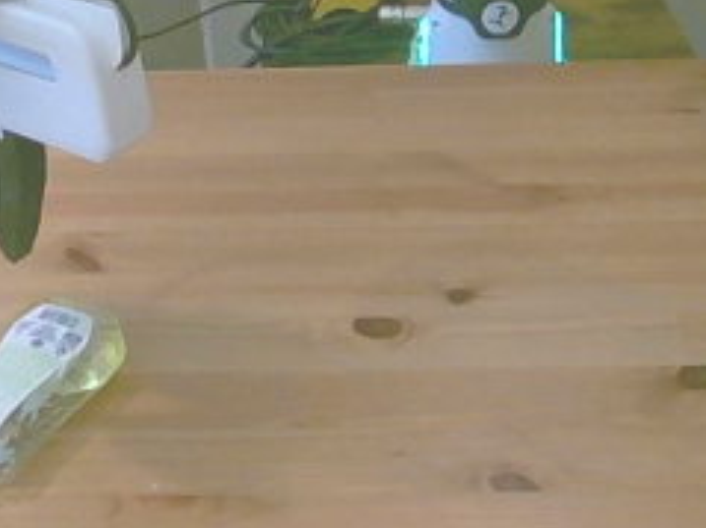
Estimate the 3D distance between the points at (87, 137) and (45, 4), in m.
0.066
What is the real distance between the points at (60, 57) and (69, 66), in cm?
0.6
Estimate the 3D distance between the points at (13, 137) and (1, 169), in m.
0.026
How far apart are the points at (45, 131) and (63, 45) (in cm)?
5.7
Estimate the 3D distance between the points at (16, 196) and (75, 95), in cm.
11.5
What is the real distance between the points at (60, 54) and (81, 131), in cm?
4.0
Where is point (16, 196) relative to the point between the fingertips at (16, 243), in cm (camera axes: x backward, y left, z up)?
3.4, -0.9, 2.8
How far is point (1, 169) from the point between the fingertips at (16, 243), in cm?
6.4
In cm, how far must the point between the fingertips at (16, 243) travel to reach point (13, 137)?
8.9
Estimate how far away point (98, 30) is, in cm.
53.8
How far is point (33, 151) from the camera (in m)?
0.632
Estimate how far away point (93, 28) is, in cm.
53.6
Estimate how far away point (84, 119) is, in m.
0.551
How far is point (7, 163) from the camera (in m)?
0.617
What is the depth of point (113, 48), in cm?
53.9
